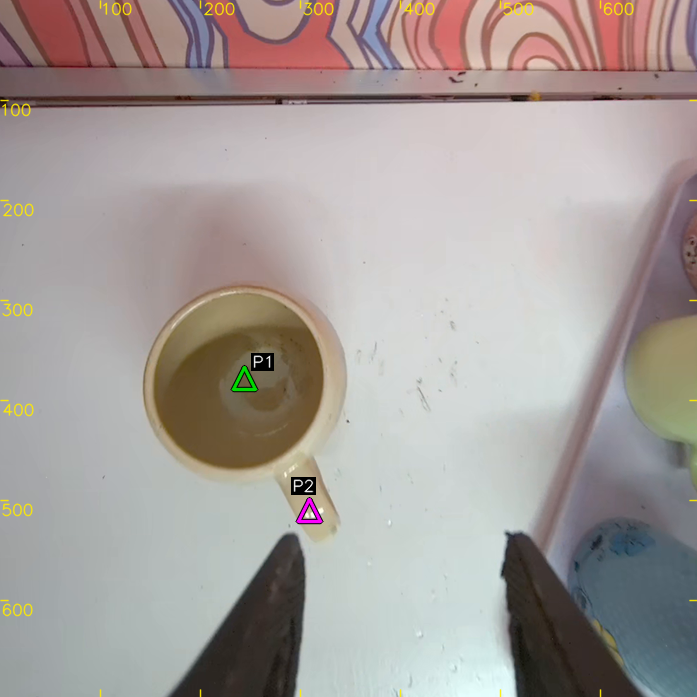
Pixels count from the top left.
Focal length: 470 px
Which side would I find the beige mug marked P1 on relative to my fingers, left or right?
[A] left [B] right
A
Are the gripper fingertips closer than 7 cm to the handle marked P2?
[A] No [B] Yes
A
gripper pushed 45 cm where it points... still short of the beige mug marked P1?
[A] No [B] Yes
A
